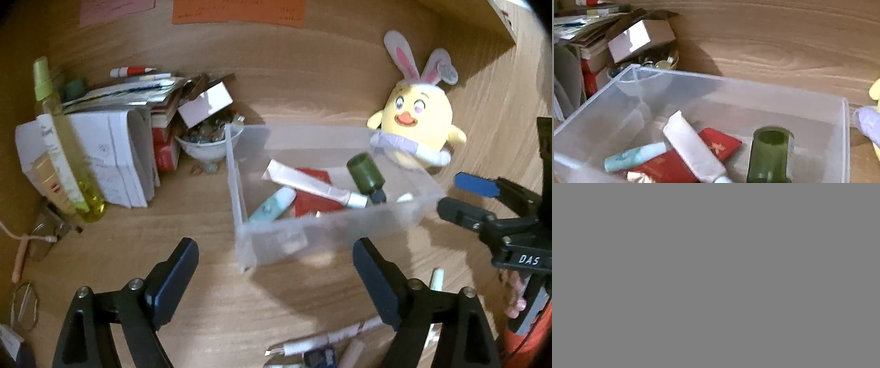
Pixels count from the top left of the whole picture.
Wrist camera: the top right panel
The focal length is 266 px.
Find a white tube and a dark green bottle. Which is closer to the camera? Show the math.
White tube: pixel (698, 157), depth ≈ 27.1 cm
Dark green bottle: pixel (771, 157), depth ≈ 23.1 cm
Comparison: 23.1 < 27.1
Closer: dark green bottle
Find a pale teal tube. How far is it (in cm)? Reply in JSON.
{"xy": [634, 157], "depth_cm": 27.4}
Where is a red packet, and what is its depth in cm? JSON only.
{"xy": [666, 172], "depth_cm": 24.8}
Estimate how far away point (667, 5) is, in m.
0.368
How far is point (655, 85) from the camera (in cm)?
32.3
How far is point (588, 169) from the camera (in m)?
0.189
